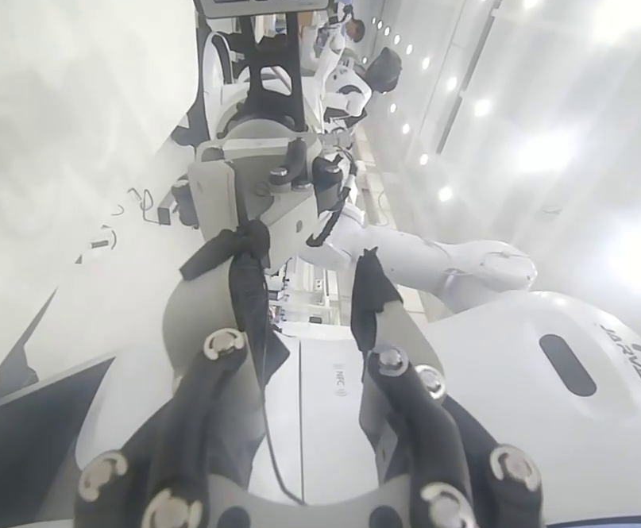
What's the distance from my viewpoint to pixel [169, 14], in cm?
Roughly 49.7 cm.
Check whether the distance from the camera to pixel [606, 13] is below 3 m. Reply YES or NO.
NO.
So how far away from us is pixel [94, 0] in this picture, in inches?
Roughly 12.6 in.
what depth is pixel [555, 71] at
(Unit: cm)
Roughly 434.7 cm.
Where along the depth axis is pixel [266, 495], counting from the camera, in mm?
Roughly 300 mm.
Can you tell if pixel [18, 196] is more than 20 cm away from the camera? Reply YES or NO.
YES.
